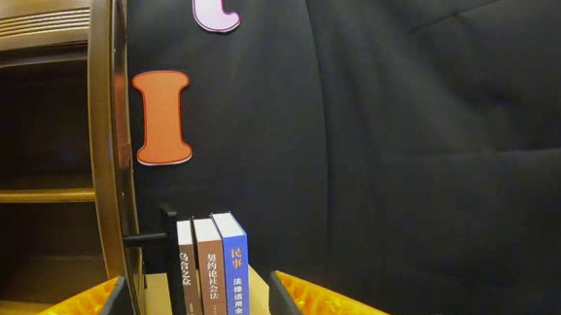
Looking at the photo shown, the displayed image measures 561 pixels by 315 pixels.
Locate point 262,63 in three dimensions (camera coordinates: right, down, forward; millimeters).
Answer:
(-47, -346, 979)

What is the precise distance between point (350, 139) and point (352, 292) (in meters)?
0.572

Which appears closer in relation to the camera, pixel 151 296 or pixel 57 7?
pixel 57 7

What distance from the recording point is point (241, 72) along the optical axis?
0.955 metres

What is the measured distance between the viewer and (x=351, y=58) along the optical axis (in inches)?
37.41

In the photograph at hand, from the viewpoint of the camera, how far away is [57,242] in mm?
639

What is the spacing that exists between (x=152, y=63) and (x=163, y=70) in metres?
0.045

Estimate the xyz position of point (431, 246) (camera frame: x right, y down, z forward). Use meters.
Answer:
(0.423, 0.269, 0.743)

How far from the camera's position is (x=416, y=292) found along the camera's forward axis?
29.83 inches

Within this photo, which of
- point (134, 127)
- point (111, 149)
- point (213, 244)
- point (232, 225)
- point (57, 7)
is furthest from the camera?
point (134, 127)

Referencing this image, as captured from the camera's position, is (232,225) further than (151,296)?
No

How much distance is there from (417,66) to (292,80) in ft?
1.398

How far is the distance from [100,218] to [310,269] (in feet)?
3.419

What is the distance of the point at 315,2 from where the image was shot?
1038 millimetres

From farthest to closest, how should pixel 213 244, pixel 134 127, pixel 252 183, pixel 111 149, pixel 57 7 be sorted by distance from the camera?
pixel 252 183 > pixel 134 127 > pixel 213 244 > pixel 57 7 > pixel 111 149

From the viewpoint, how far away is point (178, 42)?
87.8 centimetres

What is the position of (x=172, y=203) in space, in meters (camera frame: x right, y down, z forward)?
(-0.319, 0.164, 0.892)

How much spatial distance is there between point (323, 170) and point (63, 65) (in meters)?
0.856

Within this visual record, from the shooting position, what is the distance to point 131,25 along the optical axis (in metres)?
0.816

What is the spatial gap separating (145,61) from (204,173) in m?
0.436

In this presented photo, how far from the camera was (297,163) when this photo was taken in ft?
3.348

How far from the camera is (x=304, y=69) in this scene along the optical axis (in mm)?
1026

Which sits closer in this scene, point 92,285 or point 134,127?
point 92,285
